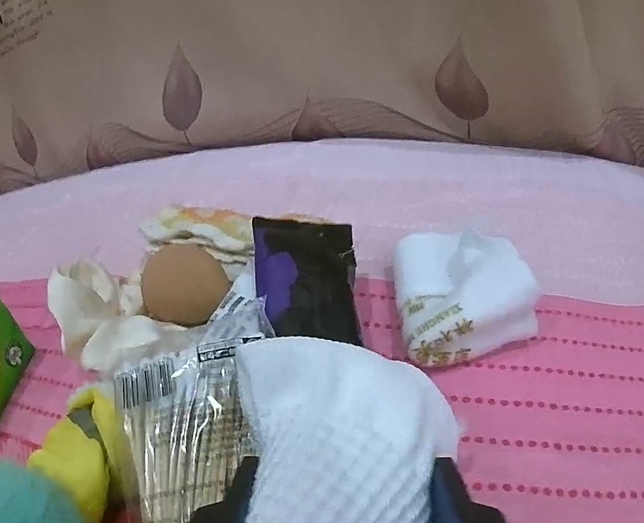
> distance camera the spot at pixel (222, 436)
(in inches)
Roughly 4.8 inches from the viewpoint.
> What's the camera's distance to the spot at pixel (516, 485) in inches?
Estimated at 5.2 inches.
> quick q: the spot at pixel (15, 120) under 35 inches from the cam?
yes
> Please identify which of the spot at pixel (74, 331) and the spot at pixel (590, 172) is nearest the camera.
That would be the spot at pixel (74, 331).
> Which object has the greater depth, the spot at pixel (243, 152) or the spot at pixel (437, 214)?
The spot at pixel (243, 152) is the farther one.
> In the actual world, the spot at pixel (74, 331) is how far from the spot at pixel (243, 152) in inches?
About 11.6 inches.
